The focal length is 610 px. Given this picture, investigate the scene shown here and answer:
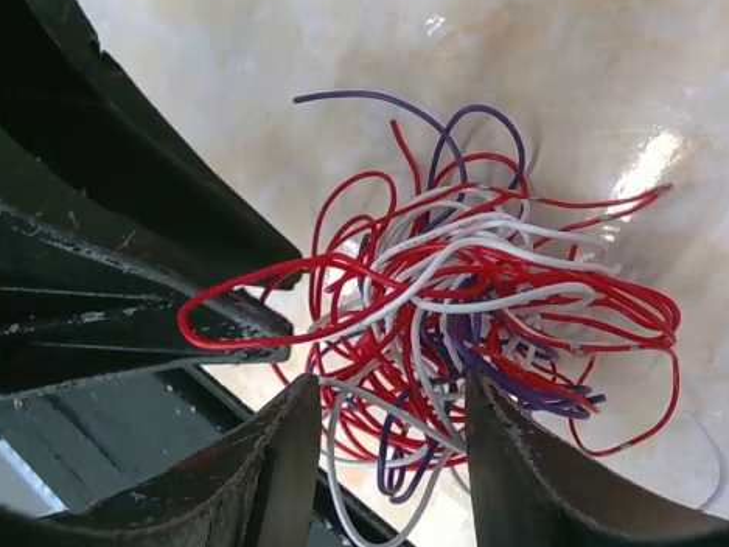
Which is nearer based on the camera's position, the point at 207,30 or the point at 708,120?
the point at 708,120

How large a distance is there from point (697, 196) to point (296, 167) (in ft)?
0.460

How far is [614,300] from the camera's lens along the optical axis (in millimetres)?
168

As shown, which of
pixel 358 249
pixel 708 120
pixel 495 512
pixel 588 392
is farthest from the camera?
pixel 358 249

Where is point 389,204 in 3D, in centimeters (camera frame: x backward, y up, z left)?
(-21.7, 2.4, -0.9)

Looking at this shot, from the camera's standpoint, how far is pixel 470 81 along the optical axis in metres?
0.196

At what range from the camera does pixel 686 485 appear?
17.4 centimetres

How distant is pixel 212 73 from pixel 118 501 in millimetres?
209

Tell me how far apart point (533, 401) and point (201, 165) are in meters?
0.112

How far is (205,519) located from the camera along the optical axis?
66 mm

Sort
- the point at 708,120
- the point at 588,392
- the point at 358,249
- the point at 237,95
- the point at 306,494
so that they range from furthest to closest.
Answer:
the point at 237,95
the point at 358,249
the point at 588,392
the point at 708,120
the point at 306,494

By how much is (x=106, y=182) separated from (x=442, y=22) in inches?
4.53

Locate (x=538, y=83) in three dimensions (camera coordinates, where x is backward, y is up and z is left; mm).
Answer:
(-184, 58, -53)

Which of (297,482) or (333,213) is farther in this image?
(333,213)

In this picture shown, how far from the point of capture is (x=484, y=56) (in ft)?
0.630

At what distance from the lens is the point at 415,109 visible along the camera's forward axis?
0.678 feet

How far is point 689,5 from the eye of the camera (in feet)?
0.525

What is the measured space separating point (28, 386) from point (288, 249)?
0.077m

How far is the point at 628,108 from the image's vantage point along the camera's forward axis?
0.171 meters

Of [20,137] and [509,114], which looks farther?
[509,114]

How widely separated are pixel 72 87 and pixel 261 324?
71 millimetres

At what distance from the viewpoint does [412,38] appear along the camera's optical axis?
20.4 centimetres

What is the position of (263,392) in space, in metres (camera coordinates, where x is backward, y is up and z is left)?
(-0.262, -0.051, 0.043)
